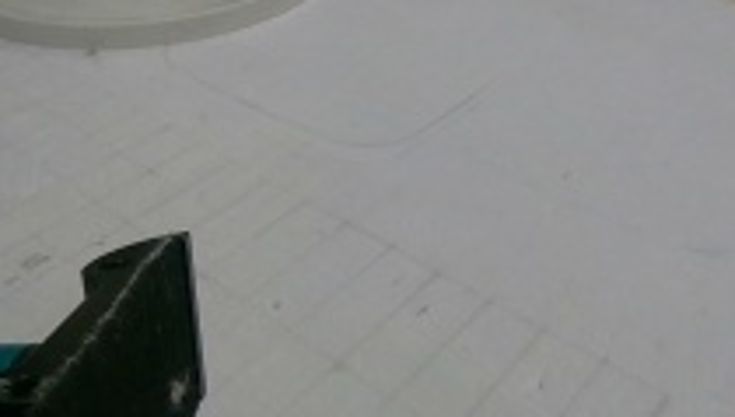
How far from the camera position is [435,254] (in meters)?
0.248

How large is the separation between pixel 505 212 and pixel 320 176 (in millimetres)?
69

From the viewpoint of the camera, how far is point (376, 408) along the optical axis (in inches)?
7.91

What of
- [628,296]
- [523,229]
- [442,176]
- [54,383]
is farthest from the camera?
[442,176]

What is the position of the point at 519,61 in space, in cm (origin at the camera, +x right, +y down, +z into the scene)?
(7.0, -6.7, 34.8)

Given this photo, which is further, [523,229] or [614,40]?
[614,40]

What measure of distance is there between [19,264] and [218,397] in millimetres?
91

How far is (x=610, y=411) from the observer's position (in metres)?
0.198

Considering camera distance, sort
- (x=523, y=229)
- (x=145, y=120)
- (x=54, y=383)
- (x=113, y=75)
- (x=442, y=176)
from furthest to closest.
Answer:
1. (x=113, y=75)
2. (x=145, y=120)
3. (x=442, y=176)
4. (x=523, y=229)
5. (x=54, y=383)

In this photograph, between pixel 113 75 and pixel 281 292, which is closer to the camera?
pixel 281 292

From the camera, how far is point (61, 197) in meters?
0.277

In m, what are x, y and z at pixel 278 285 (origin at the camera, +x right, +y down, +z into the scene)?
(-0.028, 0.024, 0.239)

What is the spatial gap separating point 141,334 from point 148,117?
24.8 centimetres

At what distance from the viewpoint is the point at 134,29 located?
36.4 cm

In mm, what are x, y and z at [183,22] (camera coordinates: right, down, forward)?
(-86, -87, 367)

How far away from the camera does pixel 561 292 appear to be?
0.233 metres

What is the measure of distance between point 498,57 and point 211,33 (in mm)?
138

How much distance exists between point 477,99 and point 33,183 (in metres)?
0.177

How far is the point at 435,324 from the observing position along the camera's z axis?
0.736 feet

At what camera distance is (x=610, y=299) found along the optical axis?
0.230 m

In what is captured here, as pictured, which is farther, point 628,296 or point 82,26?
point 82,26

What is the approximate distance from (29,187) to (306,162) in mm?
101

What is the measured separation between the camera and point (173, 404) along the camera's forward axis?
3.59 inches
